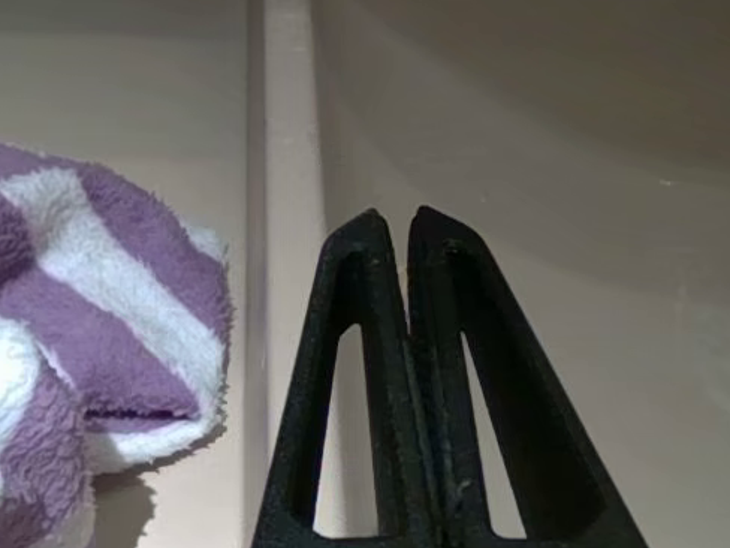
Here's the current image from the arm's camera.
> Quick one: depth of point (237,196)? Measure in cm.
Close to 33cm.
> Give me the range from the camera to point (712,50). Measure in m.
0.44m or so.
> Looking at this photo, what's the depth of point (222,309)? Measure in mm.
Around 283mm.
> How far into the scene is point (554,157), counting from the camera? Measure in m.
It's roughly 0.43m from the lens.
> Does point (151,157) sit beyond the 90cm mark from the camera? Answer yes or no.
No.
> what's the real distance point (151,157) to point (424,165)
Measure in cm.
Roughly 11cm.
